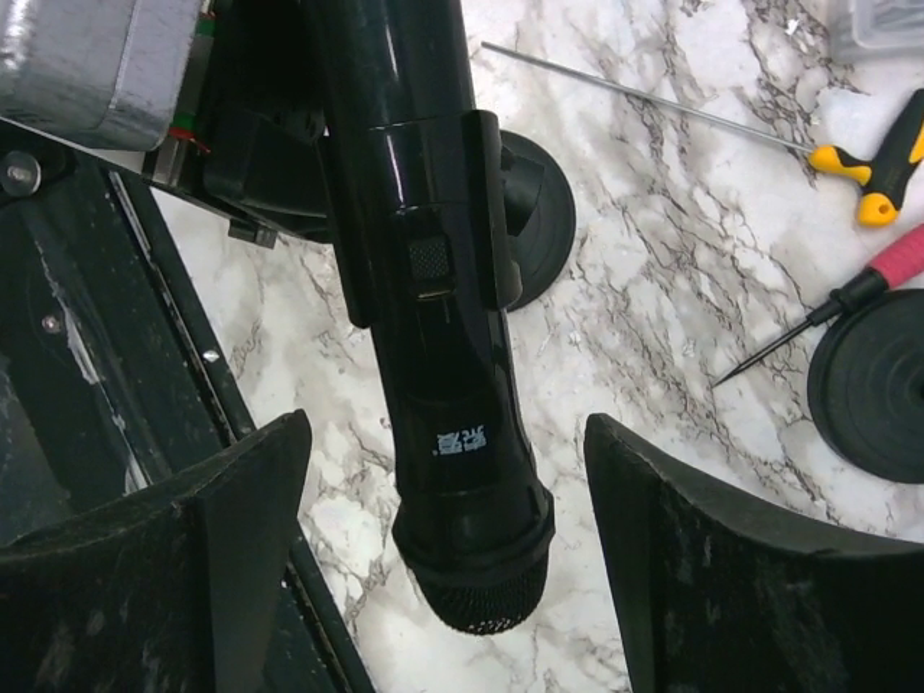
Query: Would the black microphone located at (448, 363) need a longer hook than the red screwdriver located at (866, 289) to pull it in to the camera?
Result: no
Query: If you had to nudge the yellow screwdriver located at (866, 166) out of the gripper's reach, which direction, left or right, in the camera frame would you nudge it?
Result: right
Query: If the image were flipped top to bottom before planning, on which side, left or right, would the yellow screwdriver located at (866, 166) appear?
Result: right
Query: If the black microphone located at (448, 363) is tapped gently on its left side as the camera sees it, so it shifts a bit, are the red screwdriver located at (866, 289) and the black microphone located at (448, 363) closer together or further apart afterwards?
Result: closer together
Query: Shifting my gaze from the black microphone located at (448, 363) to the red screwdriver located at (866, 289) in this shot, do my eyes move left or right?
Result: right
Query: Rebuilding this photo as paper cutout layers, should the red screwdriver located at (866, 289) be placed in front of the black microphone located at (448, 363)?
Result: no
